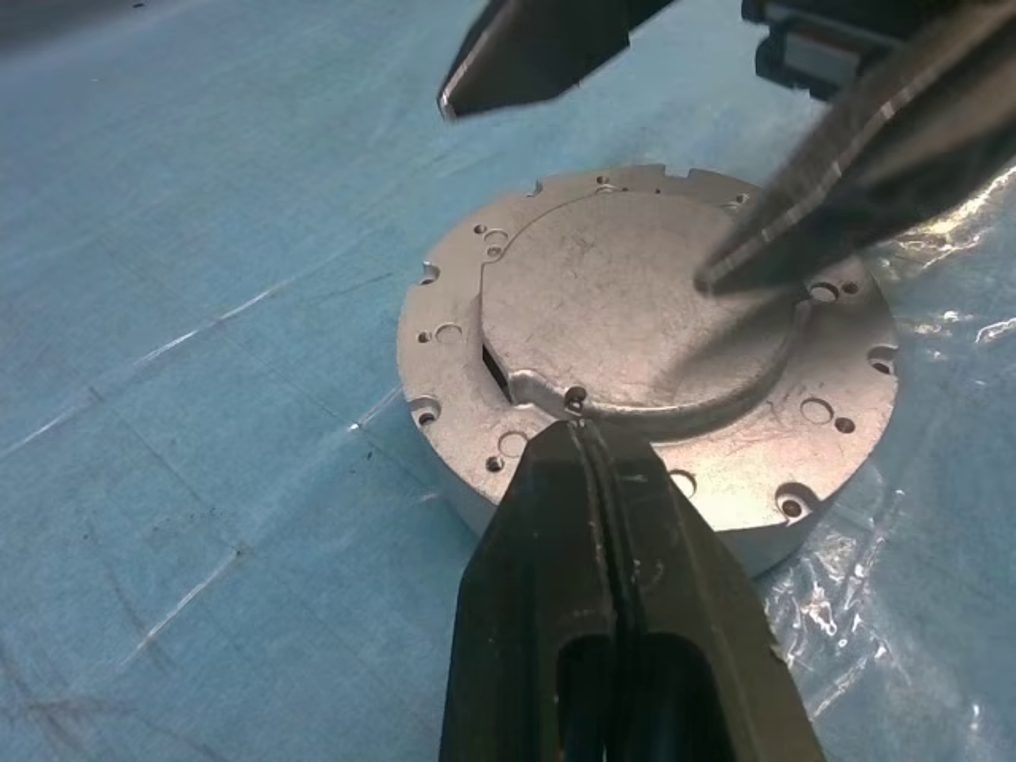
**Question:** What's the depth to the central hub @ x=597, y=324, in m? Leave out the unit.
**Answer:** 0.111

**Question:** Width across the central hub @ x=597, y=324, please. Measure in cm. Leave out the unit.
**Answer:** 5.7

